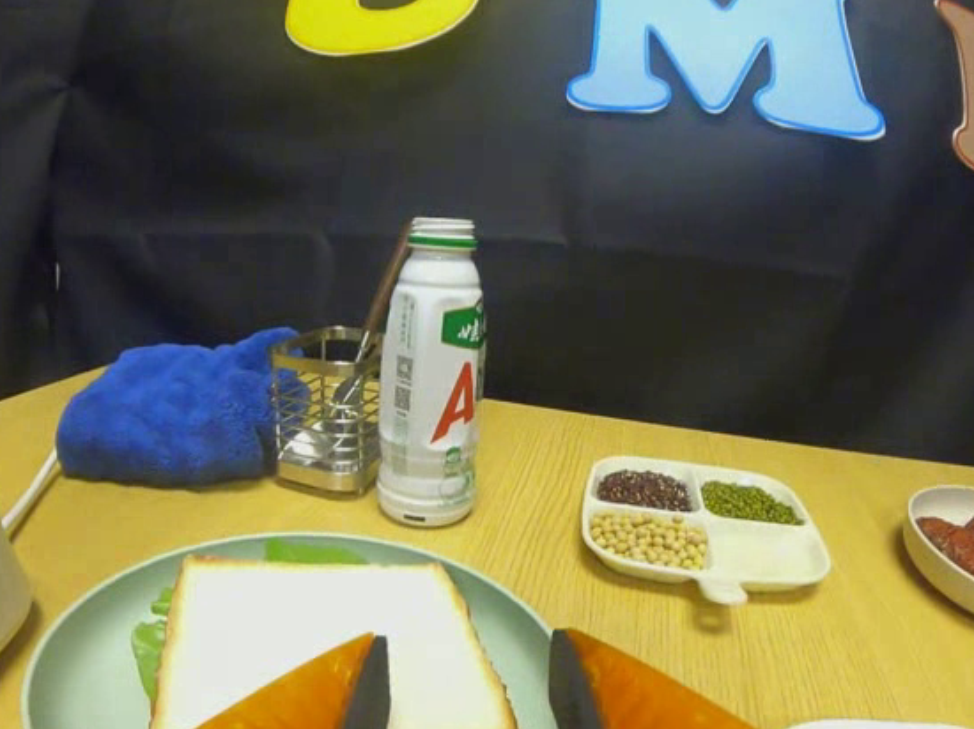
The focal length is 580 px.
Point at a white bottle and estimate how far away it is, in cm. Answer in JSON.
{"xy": [434, 321], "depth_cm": 31.0}
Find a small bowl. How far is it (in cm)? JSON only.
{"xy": [946, 501], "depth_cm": 34.9}
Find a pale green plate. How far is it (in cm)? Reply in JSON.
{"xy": [80, 683], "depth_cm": 15.6}
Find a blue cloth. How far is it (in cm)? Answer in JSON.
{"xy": [167, 427], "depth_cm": 35.9}
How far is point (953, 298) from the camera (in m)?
0.48
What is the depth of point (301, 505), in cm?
36.6
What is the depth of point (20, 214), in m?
0.72
